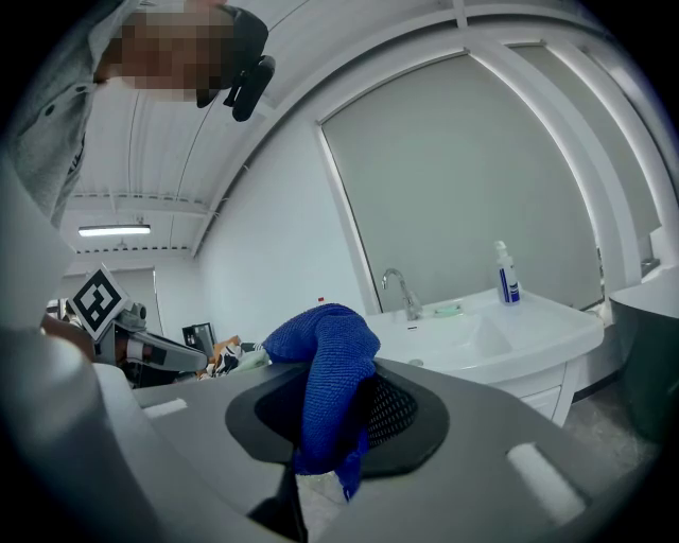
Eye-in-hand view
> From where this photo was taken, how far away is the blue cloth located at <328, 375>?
7.1 cm
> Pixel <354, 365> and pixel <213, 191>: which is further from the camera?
pixel <213, 191>
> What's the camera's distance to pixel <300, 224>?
115.0 cm
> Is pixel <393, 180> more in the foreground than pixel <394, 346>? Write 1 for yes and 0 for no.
0
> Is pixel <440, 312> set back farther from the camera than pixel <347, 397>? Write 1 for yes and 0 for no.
1
